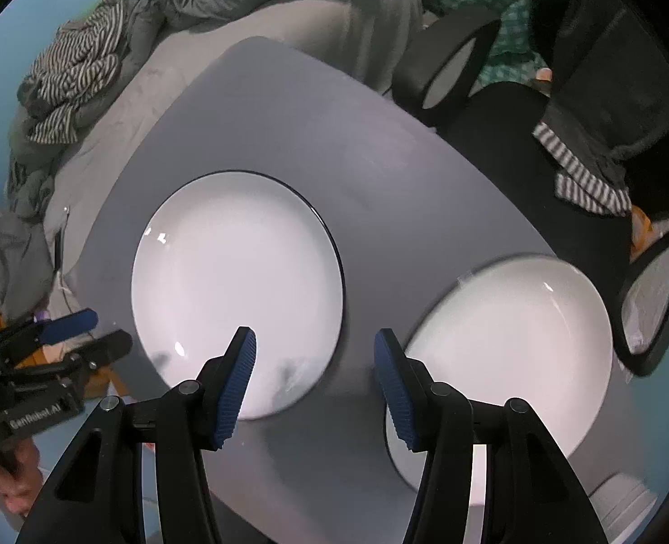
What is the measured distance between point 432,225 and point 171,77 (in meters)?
0.77

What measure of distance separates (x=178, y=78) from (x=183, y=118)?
51.9cm

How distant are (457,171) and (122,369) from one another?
1.210ft

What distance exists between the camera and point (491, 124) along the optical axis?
14.71 inches

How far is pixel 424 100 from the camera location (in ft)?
0.89

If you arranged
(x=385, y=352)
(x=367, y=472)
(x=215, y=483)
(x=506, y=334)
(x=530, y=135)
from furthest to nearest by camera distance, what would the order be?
(x=530, y=135) > (x=215, y=483) > (x=367, y=472) > (x=506, y=334) > (x=385, y=352)

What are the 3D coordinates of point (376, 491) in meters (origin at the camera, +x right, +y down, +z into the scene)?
(0.039, 0.185, 0.180)

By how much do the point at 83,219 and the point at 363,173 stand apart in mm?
849

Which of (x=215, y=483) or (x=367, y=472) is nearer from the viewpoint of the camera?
(x=367, y=472)

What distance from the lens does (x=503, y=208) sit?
0.569 feet

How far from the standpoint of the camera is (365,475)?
18.2 cm

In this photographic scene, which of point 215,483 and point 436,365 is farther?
point 215,483

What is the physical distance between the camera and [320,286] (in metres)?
0.17

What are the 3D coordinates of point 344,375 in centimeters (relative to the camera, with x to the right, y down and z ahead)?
(0.8, 7.3, 18.7)

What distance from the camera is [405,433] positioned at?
7.2 centimetres

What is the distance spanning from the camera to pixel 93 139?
0.56 m

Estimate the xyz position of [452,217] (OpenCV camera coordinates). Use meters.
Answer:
(0.083, -0.037, 0.180)

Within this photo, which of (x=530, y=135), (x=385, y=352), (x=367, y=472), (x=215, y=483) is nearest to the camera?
(x=385, y=352)

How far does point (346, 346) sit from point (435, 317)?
0.230ft

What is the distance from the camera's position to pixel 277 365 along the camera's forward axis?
0.18m

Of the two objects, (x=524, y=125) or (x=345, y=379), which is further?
(x=524, y=125)

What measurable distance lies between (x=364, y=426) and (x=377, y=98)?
0.25 meters

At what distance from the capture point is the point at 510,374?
0.524 feet
